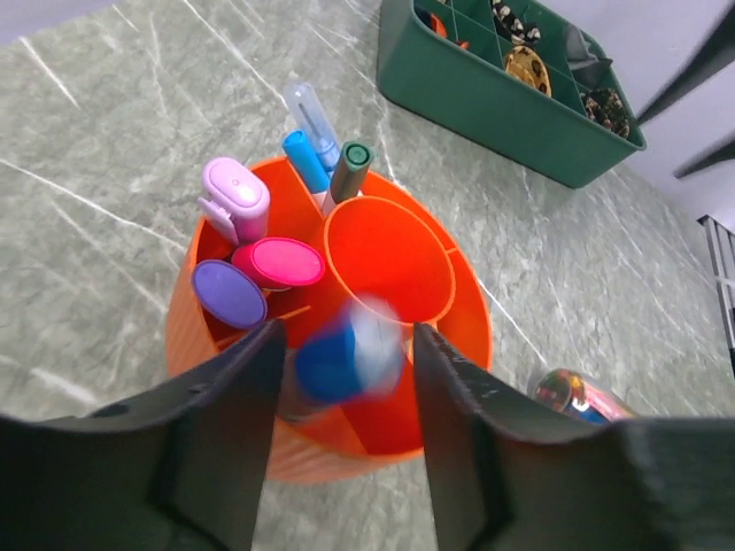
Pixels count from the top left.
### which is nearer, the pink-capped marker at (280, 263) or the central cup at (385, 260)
pink-capped marker

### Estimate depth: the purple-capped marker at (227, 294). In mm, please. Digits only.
144

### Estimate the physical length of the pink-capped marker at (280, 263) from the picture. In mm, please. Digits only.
31

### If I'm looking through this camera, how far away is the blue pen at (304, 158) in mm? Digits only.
205

